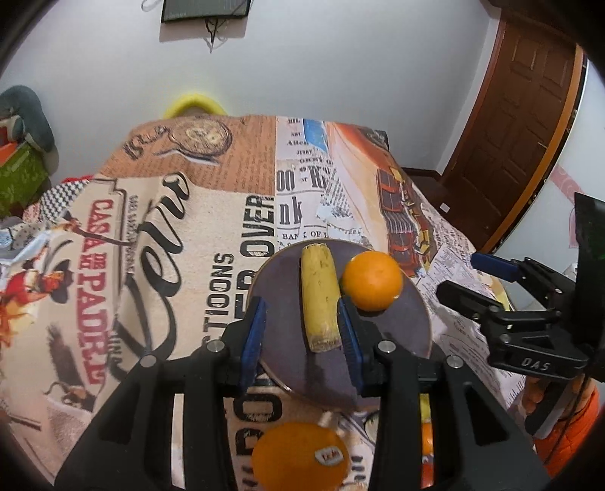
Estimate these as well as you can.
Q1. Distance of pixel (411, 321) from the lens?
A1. Roughly 227 millimetres.

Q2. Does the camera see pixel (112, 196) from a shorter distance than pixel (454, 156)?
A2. Yes.

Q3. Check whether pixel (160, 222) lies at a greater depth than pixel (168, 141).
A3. No.

